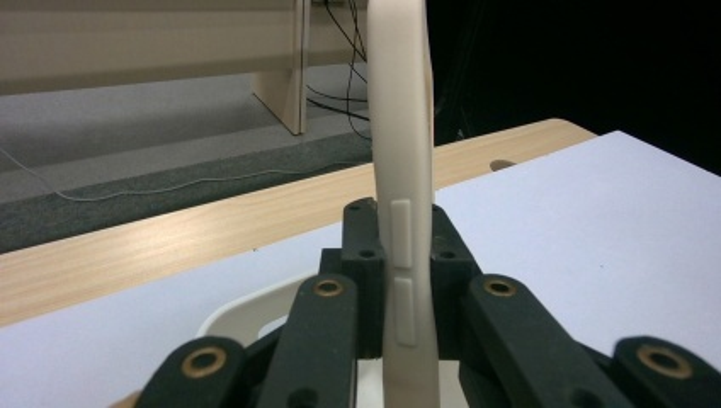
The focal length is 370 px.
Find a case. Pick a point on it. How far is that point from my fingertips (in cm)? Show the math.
Where the fingertips would meet: at (390, 228), depth ≈ 11.4 cm
Case: at (400, 128), depth ≈ 7.8 cm
Ahead = object depth - fingertip depth = 7.8 - 11.4 = -3.6 cm
Right of the fingertips ≈ -0.1 cm
Down from the fingertips ≈ -2.3 cm
Straight-line distance = sqrt(ahead^2 + right^2 + down^2) = sqrt((-3.6)^2 + (-0.1)^2 + (-2.3)^2) = 4.3 cm
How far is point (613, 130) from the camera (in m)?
1.058
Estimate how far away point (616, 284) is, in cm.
31.6
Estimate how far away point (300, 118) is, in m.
1.683
